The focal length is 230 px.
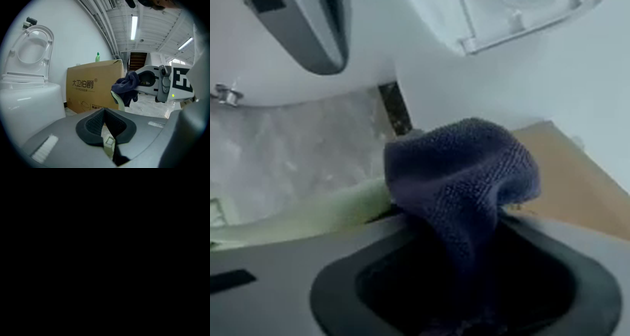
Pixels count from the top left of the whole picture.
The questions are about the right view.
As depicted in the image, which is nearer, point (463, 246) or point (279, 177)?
point (463, 246)

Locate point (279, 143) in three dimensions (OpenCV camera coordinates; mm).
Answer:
(-316, -39, 509)

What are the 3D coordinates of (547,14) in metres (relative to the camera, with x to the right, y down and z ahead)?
(0.323, -0.382, 0.442)

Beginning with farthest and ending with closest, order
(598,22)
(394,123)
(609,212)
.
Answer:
(394,123) > (598,22) > (609,212)

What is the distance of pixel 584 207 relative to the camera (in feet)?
1.100

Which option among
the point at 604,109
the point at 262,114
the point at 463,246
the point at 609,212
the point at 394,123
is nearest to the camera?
the point at 463,246

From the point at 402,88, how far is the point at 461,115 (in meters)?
0.274

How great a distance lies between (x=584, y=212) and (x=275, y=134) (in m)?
0.624

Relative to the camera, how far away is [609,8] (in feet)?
1.766

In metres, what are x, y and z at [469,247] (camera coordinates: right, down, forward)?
(0.018, 0.031, 0.091)

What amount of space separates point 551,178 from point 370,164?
583 millimetres

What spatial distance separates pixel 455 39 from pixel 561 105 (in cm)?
55.6

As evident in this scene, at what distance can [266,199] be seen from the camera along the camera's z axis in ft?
1.512

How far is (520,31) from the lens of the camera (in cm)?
47.1

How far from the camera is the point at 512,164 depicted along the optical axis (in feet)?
0.303

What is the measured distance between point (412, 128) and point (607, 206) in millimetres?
802

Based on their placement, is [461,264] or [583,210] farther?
[583,210]

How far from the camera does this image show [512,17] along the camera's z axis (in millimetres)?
463

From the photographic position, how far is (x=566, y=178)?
1.399ft

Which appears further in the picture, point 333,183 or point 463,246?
point 333,183

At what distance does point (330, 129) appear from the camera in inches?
26.53

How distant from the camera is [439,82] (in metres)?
0.869

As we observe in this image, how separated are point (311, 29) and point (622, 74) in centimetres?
102.3
